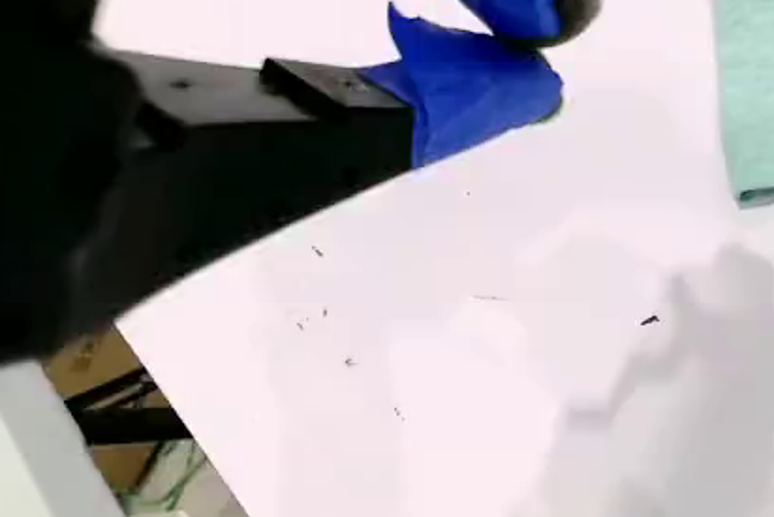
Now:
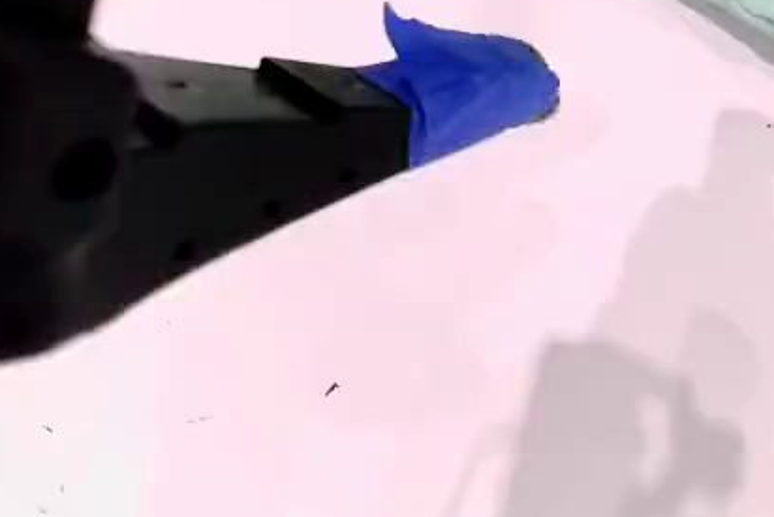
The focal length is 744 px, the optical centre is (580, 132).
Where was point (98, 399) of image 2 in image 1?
[374, 245]
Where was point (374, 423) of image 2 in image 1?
[724, 370]
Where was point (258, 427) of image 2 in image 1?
[569, 330]
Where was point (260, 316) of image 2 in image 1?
[589, 216]
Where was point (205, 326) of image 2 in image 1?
[516, 207]
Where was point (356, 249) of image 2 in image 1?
[736, 177]
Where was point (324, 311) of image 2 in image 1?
[678, 233]
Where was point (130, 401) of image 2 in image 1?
[412, 258]
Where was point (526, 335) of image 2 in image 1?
out of view
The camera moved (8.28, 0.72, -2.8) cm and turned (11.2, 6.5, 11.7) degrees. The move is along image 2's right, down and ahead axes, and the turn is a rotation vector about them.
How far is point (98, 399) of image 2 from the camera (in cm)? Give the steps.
Match in image 1: (374, 245)
Lens distortion: small
Without the rotation = (374, 245) rotated by (-11.2, -6.5, -11.7) degrees = (311, 461)
Shift in x = 311 - 98 = 213 px
Pixels from centre = 311 - 580 = -269 px
Depth = (focal length × move right - pixels from centre × move ahead) / shift = (744 × 8.28 - (-269) × (-2.8)) / 213 = (6160.32 - 753.2) / 213 = 5407.12 / 213 = 25.4 cm
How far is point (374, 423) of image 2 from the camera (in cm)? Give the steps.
Match in image 1: (724, 370)
Lens distortion: small
Without the rotation = (724, 370) rotated by (-11.2, -6.5, -11.7) degrees = (710, 507)
Shift in x = 710 - 374 = 336 px
Pixels from centre = 710 - 580 = 130 px
Depth = (focal length × move right - pixels from centre × move ahead) / shift = (744 × 8.28 - 130 × (-2.8)) / 336 = (6160.32 - (-364)) / 336 = 6524.32 / 336 = 19.4 cm
